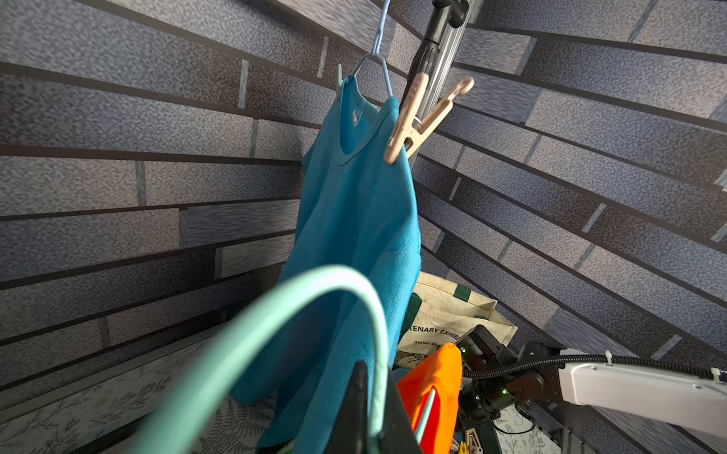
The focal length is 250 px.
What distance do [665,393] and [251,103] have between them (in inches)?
27.94

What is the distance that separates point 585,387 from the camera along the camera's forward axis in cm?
35.1

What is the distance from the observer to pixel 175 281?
0.511m

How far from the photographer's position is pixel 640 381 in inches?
12.64

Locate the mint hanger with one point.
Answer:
[315,286]

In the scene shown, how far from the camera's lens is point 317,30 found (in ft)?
1.587

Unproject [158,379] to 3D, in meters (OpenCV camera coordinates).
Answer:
(-0.393, 0.272, 0.480)

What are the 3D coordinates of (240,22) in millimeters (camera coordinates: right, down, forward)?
(-197, -294, 396)

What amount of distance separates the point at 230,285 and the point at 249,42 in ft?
1.566

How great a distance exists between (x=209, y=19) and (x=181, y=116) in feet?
0.451

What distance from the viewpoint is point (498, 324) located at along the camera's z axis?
1.883ft

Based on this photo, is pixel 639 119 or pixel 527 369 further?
pixel 639 119

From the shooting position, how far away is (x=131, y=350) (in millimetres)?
505

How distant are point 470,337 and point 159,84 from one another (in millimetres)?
633

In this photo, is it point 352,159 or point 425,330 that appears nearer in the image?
point 352,159

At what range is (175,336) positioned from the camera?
565 millimetres

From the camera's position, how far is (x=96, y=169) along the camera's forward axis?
354 mm

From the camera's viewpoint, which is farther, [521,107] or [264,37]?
[521,107]
